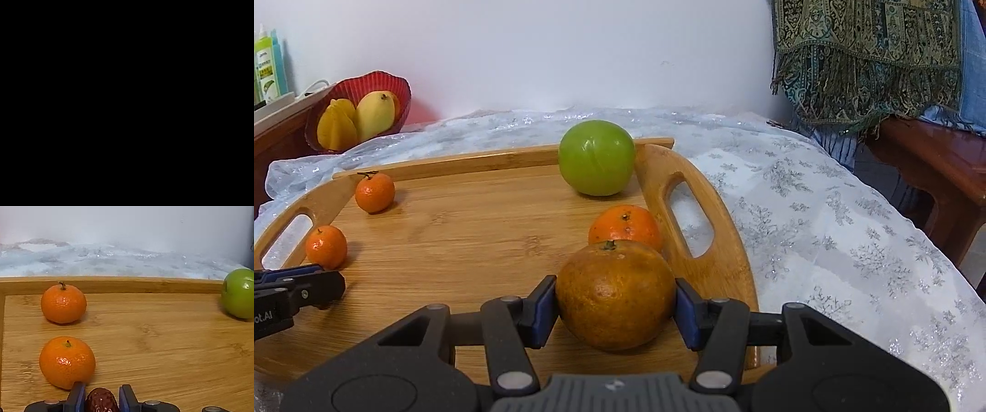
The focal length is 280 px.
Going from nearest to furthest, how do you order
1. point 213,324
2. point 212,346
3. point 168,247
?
point 212,346, point 213,324, point 168,247

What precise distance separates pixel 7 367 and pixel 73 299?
0.279ft

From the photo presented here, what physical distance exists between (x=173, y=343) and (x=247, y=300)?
112 mm

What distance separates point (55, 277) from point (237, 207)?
2.072ft

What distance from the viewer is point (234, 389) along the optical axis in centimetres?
20.5

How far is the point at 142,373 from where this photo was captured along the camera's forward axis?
0.675 ft

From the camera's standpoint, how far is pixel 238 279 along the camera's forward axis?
297mm

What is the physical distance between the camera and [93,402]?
137mm

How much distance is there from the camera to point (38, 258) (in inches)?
16.44

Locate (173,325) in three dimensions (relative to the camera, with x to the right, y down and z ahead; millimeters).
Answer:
(47, 16, 277)

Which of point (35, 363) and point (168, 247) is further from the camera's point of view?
point (168, 247)

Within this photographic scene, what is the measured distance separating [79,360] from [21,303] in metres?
0.126

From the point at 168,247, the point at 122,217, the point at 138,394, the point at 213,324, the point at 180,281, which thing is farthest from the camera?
the point at 168,247

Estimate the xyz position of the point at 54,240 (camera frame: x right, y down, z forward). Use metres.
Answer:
(-0.167, -0.162, 0.619)

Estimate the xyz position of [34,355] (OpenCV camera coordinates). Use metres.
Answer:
(-0.070, 0.035, 0.202)

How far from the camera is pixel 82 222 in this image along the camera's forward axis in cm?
62.1

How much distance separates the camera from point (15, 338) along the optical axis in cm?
21.6

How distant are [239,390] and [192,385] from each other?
42 millimetres

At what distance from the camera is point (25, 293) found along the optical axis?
28.0cm

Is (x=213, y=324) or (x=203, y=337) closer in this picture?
(x=203, y=337)

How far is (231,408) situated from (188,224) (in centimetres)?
59.9

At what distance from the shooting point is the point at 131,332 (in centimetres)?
25.3
